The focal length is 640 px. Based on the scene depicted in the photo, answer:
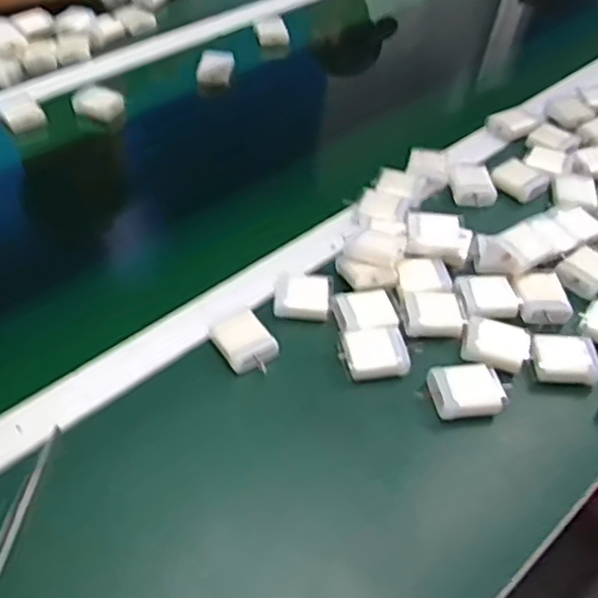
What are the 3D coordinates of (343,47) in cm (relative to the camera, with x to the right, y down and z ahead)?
(12.1, -69.5, 187.1)

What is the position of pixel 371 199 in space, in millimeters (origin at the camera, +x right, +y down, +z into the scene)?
(73, -100, 671)

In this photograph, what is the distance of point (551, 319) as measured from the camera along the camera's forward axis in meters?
0.577

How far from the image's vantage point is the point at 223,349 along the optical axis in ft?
1.705

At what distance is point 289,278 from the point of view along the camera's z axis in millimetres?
576

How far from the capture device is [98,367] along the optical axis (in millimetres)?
517

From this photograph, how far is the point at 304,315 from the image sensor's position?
55.8 centimetres

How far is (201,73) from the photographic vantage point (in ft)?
2.887

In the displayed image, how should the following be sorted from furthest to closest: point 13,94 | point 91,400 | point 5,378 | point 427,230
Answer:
1. point 5,378
2. point 13,94
3. point 427,230
4. point 91,400

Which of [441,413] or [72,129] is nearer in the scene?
[441,413]

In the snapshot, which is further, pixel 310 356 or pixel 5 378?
pixel 5 378

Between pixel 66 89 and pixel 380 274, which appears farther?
pixel 66 89

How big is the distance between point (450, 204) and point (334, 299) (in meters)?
0.201

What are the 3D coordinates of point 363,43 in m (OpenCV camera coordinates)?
(0.174, -0.692, 1.835)

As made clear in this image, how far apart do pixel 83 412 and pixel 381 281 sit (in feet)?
0.901

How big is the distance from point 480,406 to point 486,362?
4.8 cm

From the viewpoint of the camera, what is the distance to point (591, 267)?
609 mm

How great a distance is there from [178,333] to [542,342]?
30.4cm

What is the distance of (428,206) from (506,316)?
0.160 metres

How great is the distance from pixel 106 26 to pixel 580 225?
2.236ft

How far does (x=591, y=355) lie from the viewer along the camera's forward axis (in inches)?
21.00

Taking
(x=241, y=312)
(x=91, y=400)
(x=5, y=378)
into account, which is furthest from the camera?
(x=5, y=378)

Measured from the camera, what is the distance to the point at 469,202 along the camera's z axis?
69.0cm
